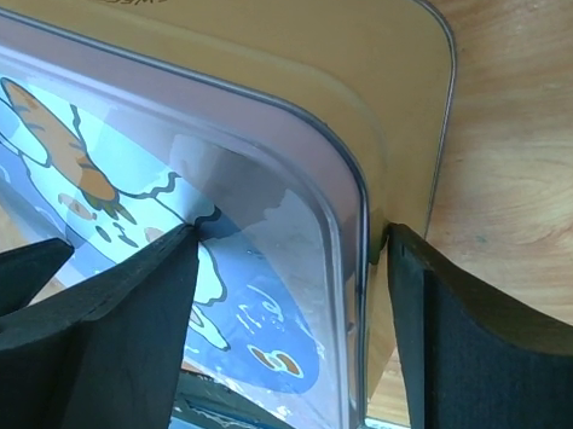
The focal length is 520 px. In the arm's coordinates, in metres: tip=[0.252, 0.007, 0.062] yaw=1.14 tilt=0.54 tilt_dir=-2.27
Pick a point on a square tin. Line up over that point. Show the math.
Square tin: pixel (162, 82)
Where the gripper would land: (292, 235)
Offset right in the picture ≈ -0.026 m
Offset up in the picture ≈ 0.051 m
Picture right, in the arm's axes = (cos(yaw), sin(yaw)) = (cos(1.14), sin(1.14)) = (0.418, 0.909)
Picture up, in the arm's axes = (-sin(yaw), cos(yaw)) = (-0.909, 0.418)
Move = offset right · picture right + offset up · picture up = -0.026 · (0.418, 0.909) + 0.051 · (-0.909, 0.418) = (-0.057, -0.002) m
Target = tip + move = (0.252, 0.007) + (-0.057, -0.002) = (0.195, 0.005) m
Distance to move = √((-0.057)² + (-0.002)²) = 0.057 m
Already lined up (within 0.02 m)? 0.057 ≥ 0.02, so no
